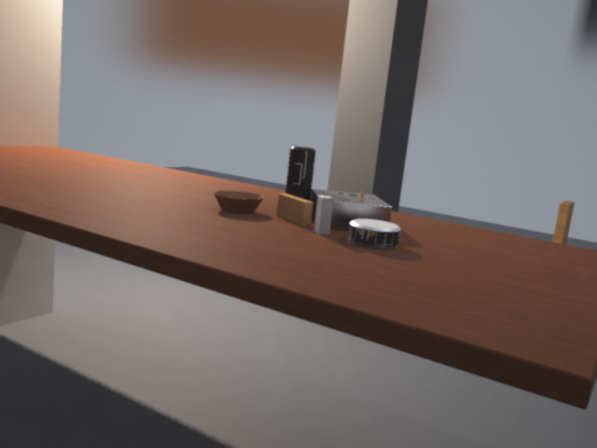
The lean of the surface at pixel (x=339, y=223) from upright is 0 deg.
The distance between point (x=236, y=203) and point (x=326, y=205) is 19.4 cm.
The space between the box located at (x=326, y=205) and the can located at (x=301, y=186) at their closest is 16.6 cm.
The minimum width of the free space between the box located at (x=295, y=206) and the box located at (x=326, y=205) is 4.5 cm.
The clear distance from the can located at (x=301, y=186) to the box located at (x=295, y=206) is 4.4 cm.
